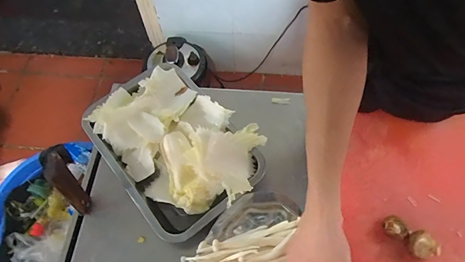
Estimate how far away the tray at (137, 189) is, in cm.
58.1
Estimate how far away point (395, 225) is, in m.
0.50
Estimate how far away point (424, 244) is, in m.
0.47
